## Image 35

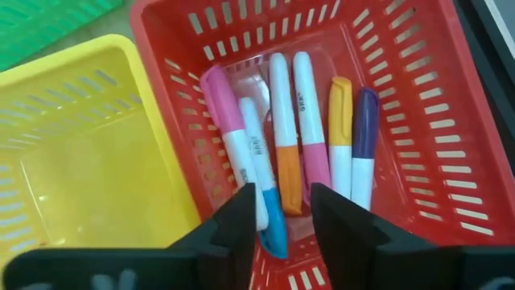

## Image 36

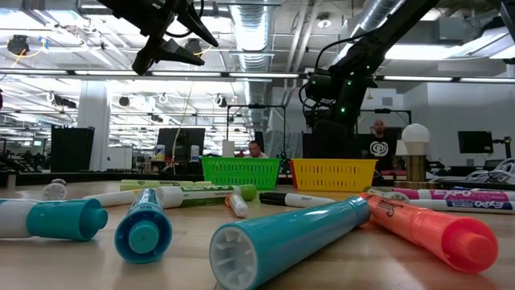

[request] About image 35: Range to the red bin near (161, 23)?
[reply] It's 4.0 inches away.
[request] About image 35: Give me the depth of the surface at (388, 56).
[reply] I'd estimate 5.1 inches.
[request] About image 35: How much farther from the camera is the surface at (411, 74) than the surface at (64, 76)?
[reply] The surface at (411, 74) sits 0.8 inches further back.
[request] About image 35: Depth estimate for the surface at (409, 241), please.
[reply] 2.4 inches, roughly.
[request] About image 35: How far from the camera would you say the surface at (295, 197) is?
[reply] Close to 5.4 inches.
